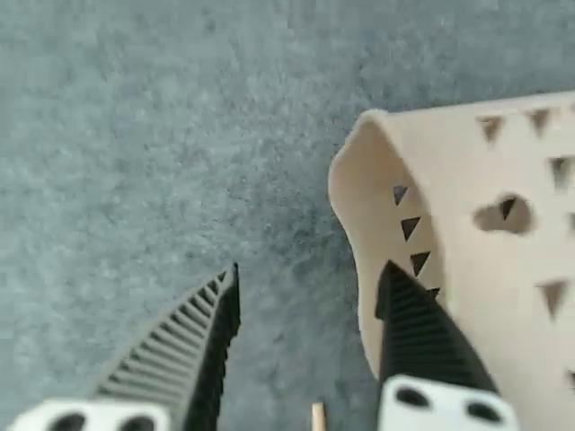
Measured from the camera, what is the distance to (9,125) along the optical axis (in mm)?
199

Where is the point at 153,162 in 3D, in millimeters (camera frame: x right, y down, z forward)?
(-64, -26, 195)

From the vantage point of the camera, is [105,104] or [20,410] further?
[105,104]

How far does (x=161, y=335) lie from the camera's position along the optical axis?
95 millimetres

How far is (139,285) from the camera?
183 millimetres

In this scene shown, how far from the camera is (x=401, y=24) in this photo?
209 mm

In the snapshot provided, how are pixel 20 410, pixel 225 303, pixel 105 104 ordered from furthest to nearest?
pixel 105 104
pixel 20 410
pixel 225 303

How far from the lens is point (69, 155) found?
196 millimetres

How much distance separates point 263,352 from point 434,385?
0.11m

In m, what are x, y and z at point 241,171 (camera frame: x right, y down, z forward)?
(-0.022, -0.022, 0.194)

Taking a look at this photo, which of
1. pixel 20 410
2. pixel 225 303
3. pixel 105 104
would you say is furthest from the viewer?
pixel 105 104

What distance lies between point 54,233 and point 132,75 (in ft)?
0.28

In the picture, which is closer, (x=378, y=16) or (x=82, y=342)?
(x=82, y=342)

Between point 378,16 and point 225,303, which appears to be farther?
point 378,16

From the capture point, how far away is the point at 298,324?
0.18 meters

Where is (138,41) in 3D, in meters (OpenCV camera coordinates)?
(-0.076, -0.090, 0.208)

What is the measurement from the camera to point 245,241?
0.613 feet

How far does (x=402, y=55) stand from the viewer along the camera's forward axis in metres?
0.21

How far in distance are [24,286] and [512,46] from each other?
26.2cm

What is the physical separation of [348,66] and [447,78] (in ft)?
0.16

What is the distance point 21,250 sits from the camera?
0.19 meters

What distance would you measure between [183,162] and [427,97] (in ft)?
0.41

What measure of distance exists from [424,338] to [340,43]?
16.3 cm
